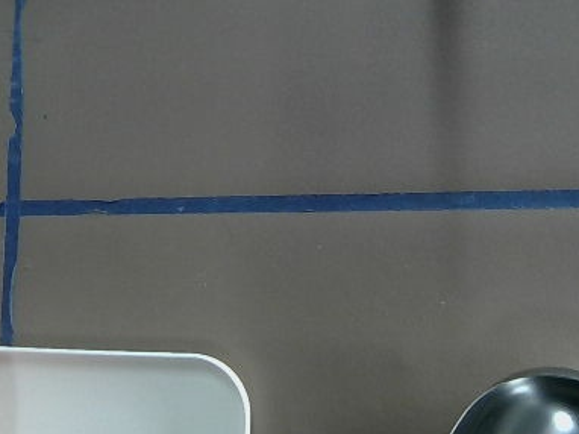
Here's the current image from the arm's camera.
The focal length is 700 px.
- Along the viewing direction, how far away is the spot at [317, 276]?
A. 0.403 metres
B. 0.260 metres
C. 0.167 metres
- A
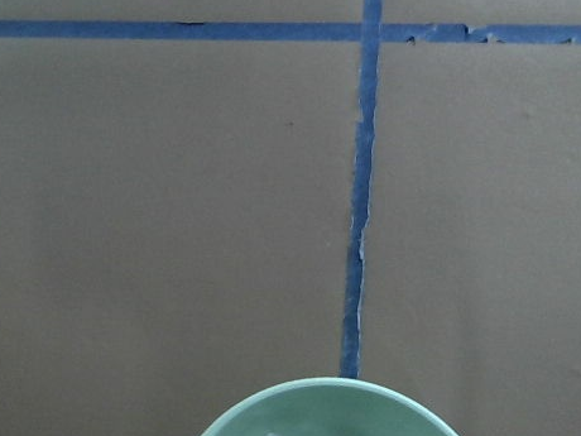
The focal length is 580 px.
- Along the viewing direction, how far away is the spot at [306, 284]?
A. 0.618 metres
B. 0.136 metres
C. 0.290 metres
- C
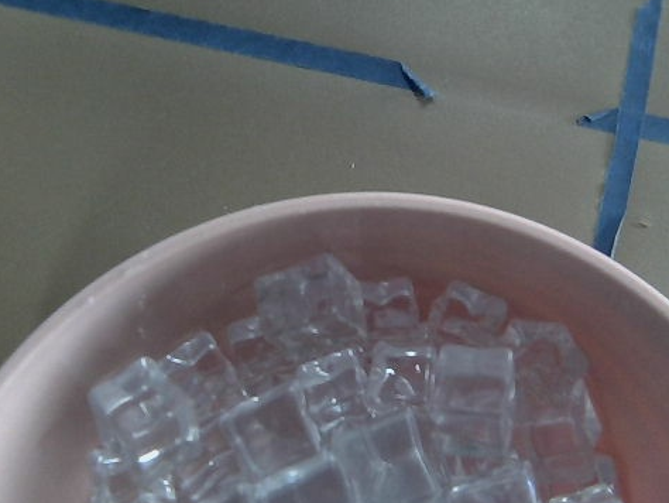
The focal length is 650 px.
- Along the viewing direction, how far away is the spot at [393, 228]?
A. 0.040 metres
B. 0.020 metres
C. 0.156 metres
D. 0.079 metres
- C
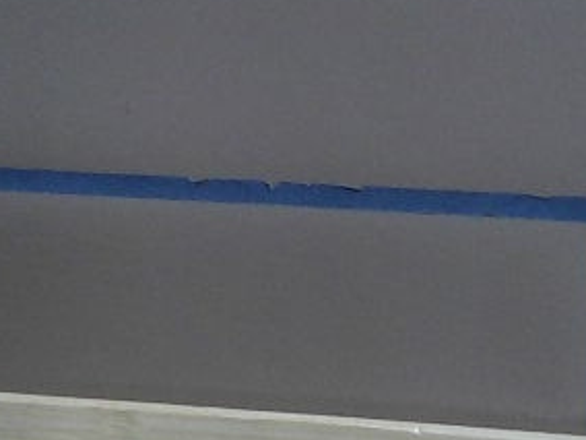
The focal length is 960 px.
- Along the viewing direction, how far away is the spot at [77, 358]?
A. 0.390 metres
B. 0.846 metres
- A
